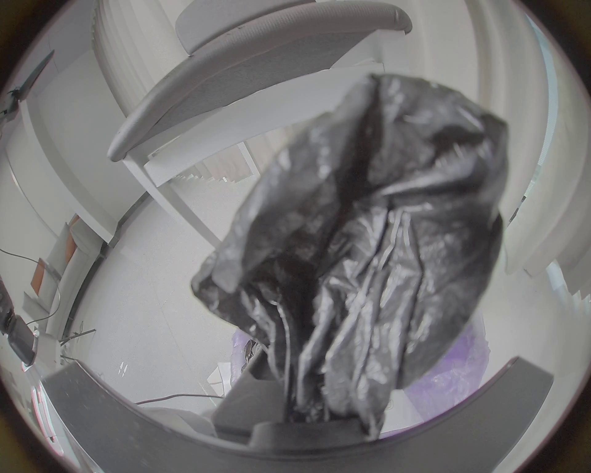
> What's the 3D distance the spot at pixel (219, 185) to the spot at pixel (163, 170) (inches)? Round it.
41 inches.
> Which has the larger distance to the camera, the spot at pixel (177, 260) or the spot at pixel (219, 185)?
The spot at pixel (219, 185).
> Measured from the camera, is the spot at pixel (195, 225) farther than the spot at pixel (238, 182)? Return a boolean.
False
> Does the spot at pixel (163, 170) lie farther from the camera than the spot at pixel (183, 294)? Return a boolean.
False
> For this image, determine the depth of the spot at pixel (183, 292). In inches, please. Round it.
21 inches.
